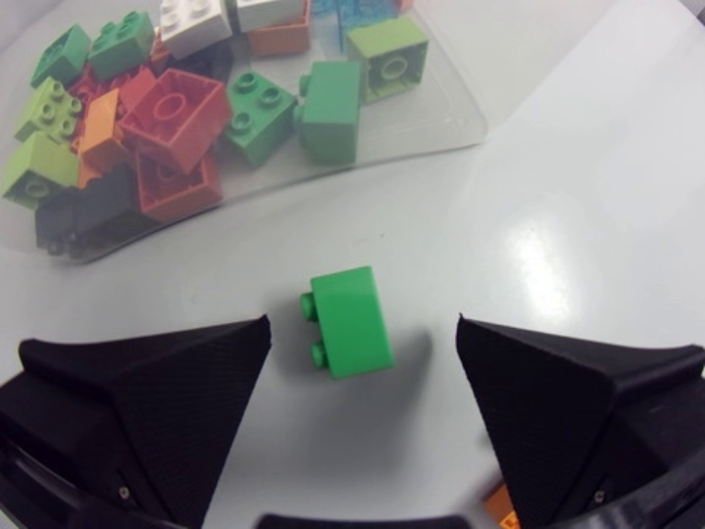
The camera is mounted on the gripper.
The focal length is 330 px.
Comparing the green plastic duplo brick near (350, 324) and the white worktop near (611, 193), the smaller distance from the camera belongs to the green plastic duplo brick.
From the viewpoint of this photo, the point at (525, 348) is 2.6 inches away.
The camera is separated from the point at (354, 393) by 4.8 inches.
The point at (231, 465) is at a depth of 4.6 inches.
